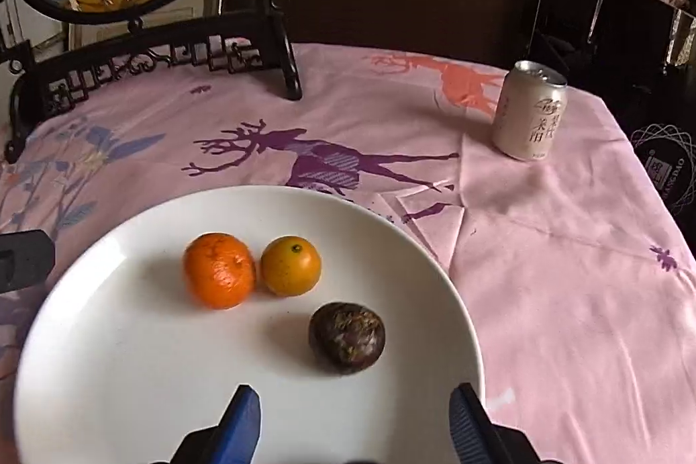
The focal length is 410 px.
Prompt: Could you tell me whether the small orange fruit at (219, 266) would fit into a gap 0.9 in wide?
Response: No.

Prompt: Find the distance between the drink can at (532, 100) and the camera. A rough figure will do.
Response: About 13 in.

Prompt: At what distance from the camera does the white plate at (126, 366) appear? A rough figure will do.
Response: About 8 in.

